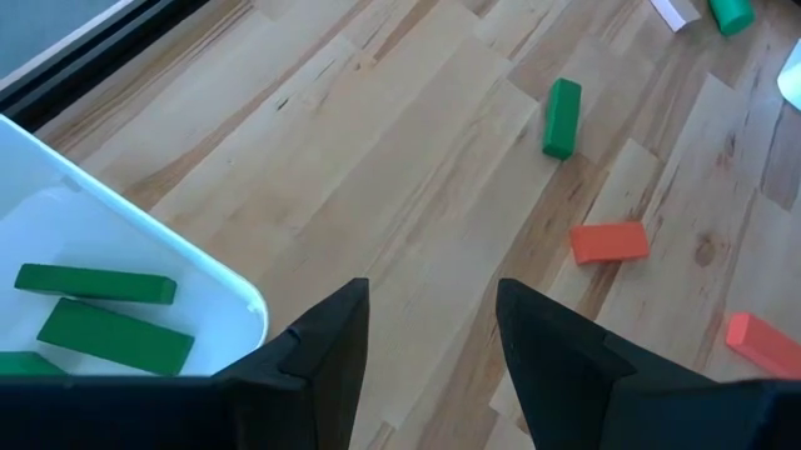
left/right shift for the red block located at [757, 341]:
10.9 inches to the right
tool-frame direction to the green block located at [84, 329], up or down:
down
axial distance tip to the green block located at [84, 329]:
4.0 inches
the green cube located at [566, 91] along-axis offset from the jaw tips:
11.5 inches
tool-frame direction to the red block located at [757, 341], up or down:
down
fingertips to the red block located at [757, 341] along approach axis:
7.1 inches
